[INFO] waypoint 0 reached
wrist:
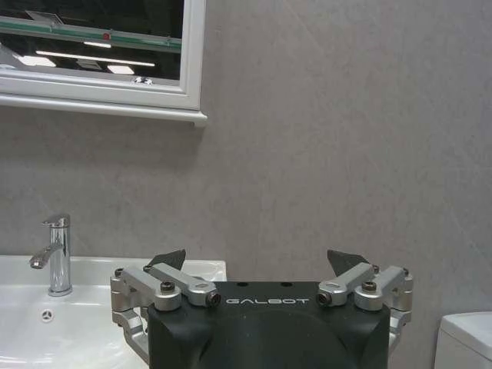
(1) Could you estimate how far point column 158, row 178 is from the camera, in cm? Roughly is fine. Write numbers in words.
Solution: eighty-one centimetres
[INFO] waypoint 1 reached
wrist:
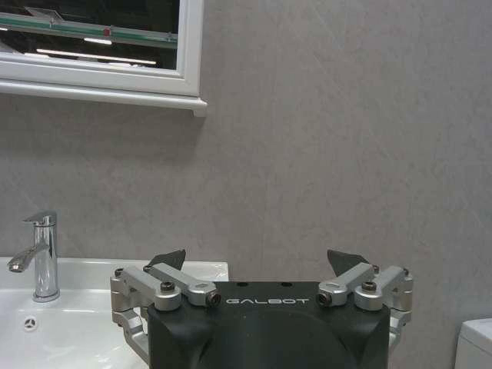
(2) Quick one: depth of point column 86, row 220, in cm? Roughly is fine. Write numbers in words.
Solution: seventy-three centimetres
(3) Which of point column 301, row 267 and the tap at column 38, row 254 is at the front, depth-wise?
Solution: the tap at column 38, row 254
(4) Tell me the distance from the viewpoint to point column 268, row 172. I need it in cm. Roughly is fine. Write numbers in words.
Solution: seventy-eight centimetres
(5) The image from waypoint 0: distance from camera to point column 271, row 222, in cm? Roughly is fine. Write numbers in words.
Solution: eighty-six centimetres
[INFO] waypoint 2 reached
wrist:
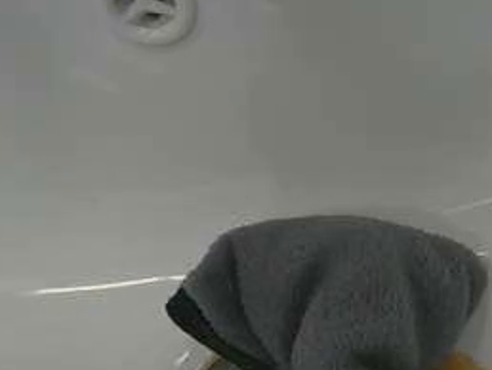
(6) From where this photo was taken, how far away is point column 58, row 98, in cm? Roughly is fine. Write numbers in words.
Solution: twenty-six centimetres
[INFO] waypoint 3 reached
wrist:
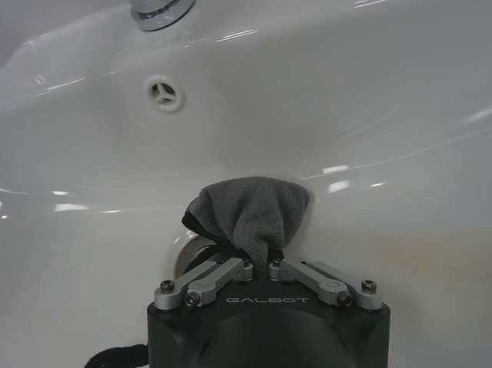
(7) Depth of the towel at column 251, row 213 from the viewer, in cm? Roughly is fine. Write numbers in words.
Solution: eighteen centimetres
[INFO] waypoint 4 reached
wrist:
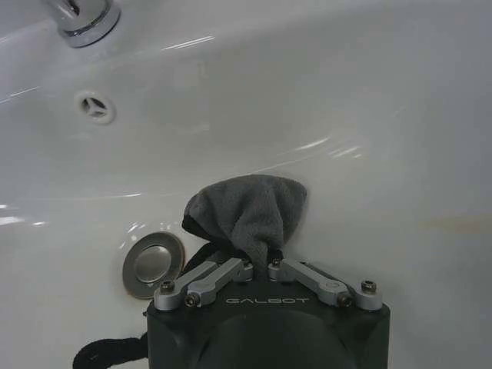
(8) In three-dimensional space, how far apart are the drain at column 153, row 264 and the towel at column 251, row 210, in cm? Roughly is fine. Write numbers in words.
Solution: thirteen centimetres
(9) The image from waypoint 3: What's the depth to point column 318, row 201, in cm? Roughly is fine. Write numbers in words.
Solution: twenty-two centimetres
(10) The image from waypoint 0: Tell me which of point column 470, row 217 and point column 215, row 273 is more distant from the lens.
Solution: point column 470, row 217
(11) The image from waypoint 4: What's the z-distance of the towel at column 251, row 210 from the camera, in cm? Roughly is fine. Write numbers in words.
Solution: eighteen centimetres
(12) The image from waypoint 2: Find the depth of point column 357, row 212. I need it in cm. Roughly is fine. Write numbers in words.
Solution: twenty-five centimetres
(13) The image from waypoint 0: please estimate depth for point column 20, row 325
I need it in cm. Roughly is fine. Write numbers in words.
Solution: sixty-six centimetres
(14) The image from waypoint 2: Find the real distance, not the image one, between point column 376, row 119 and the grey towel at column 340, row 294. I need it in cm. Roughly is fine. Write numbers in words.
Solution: seven centimetres
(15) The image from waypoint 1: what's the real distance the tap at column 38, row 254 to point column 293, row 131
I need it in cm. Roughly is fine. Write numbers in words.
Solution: sixty-five centimetres
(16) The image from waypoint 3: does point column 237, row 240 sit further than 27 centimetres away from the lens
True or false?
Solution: false
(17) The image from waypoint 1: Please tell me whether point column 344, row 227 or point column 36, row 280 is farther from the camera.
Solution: point column 344, row 227
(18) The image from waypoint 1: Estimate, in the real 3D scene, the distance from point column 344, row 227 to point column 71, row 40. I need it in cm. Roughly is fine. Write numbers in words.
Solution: eighty centimetres
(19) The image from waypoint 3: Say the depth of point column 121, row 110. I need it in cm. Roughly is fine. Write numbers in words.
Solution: twenty-three centimetres
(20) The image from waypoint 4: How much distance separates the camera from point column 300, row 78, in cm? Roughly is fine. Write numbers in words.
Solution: twenty centimetres
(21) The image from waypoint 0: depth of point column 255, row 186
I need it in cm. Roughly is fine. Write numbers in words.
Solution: eighty-five centimetres
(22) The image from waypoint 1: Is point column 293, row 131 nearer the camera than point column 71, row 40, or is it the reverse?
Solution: point column 71, row 40
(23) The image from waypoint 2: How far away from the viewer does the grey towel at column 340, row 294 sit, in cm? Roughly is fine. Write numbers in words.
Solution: eighteen centimetres
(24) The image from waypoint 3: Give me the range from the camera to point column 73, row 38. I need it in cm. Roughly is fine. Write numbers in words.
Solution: twenty-six centimetres
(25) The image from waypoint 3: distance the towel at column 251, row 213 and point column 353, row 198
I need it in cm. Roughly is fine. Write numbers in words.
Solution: eight centimetres
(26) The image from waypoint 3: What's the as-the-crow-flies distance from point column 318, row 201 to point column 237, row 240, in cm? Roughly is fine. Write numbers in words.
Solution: eight centimetres
